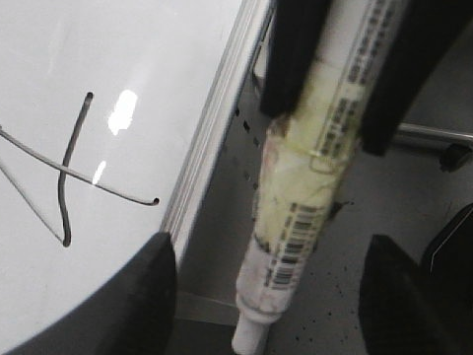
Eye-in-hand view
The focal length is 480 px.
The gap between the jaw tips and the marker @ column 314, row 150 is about 4.0 centimetres.
